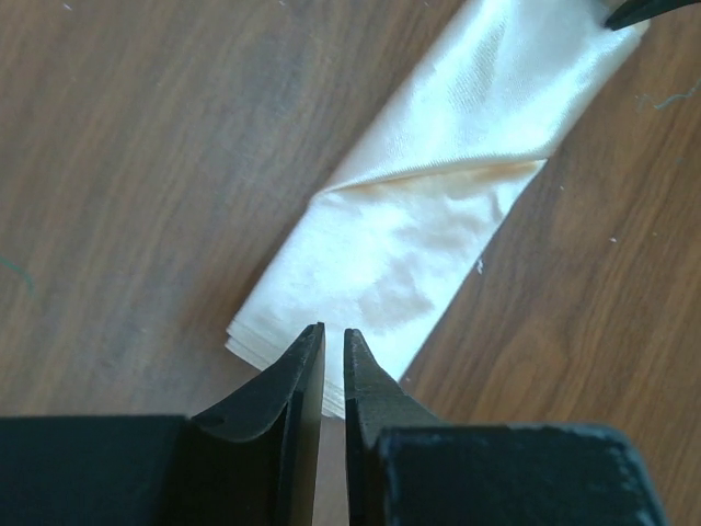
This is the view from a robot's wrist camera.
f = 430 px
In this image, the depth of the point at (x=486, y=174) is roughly 22cm.
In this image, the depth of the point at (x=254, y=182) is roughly 21cm.
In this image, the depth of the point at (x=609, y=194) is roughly 25cm.
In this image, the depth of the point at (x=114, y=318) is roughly 20cm.
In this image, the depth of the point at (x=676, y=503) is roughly 27cm.
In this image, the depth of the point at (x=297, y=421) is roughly 8cm.
